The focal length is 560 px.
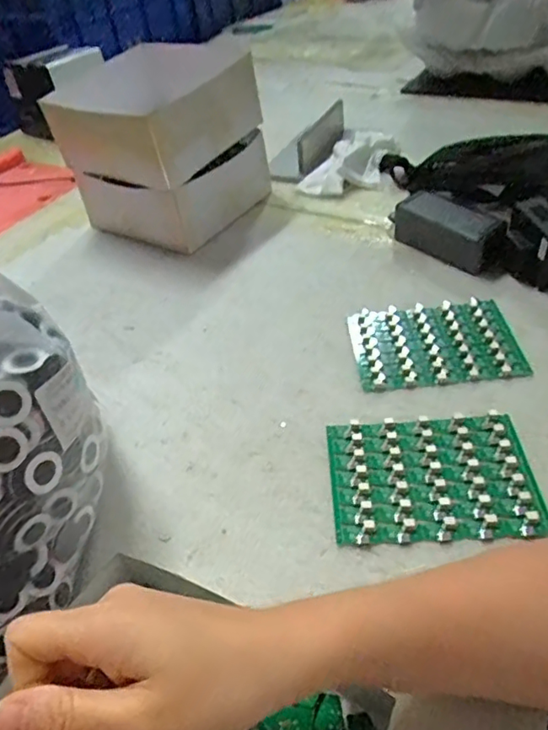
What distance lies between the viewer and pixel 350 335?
0.593 meters

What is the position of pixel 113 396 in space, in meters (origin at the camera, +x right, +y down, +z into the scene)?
(-0.160, 0.032, 0.561)

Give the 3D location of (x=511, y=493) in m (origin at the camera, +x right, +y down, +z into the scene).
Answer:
(0.183, 0.099, 0.434)

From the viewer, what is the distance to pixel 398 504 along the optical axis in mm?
437

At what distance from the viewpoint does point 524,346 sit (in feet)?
1.796

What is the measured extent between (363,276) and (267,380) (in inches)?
8.11

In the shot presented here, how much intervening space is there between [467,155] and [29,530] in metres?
0.757

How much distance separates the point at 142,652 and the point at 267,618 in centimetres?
6.1

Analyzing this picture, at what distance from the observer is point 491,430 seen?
18.89 inches

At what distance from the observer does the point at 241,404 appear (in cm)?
53.7

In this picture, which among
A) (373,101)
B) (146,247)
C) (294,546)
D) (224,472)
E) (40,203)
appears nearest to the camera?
(294,546)

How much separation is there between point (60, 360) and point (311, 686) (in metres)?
0.237

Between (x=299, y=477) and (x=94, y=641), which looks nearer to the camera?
(x=94, y=641)

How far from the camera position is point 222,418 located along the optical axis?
0.526 m

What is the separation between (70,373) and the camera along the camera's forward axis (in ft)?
1.199

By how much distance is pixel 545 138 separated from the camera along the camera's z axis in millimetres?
743

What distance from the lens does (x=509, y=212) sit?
601 mm

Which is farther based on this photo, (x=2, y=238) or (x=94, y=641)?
(x=2, y=238)

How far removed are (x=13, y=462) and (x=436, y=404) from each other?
1.150ft

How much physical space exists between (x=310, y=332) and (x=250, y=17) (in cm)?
126.7

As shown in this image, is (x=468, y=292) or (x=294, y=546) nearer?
(x=294, y=546)

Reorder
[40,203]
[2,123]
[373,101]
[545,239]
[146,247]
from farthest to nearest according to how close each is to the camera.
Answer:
[2,123] → [373,101] → [40,203] → [146,247] → [545,239]

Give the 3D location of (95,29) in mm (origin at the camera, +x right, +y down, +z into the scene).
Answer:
(-401, -756, 1266)
